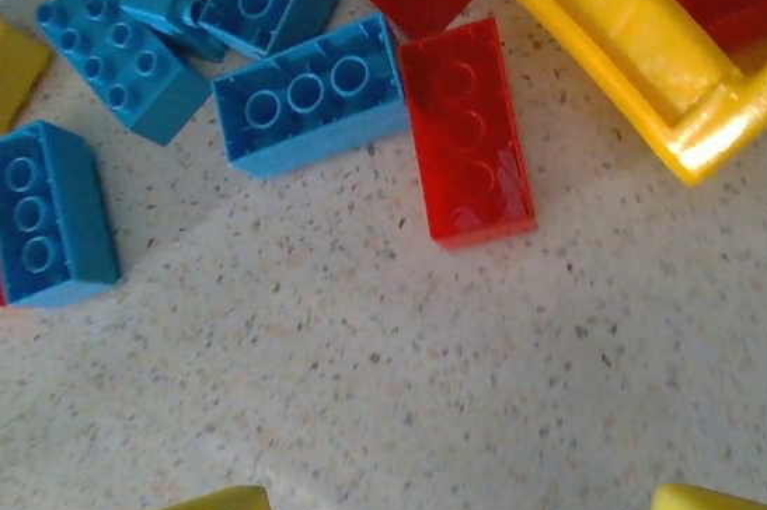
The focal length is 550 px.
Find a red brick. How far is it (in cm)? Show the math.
Pixel: (466, 129)
Edges: (414, 144), (515, 124)
Size in pixels = √((515 − 414)² + (144 − 124)²) = 103 px
Actual size ≈ 3.1 cm
Distance from the camera = focal length × actual size ÷ size in pixels = 550 × 3.1 ÷ 103 = 16.6 cm
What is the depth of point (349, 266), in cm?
19.6
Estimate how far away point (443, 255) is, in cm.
18.9
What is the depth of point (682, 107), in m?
0.14
